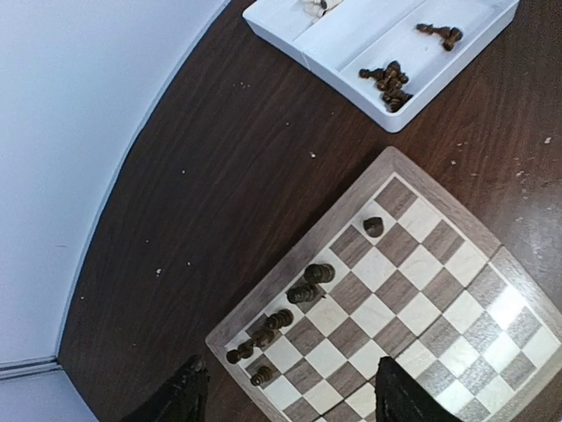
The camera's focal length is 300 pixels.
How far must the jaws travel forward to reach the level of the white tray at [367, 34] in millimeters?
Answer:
approximately 320 mm
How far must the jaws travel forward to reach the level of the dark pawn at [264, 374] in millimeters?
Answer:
approximately 117 mm
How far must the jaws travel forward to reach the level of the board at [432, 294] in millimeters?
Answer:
approximately 126 mm
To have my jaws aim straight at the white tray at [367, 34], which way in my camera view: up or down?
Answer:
up
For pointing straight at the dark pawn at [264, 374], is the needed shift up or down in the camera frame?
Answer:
down
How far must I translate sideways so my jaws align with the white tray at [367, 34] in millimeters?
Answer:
right by 94 mm
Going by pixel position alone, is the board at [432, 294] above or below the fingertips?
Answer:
above
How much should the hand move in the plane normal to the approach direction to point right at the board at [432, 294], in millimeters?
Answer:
right by 124 mm; down by 71 mm
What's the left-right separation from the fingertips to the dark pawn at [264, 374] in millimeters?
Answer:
left by 27 mm
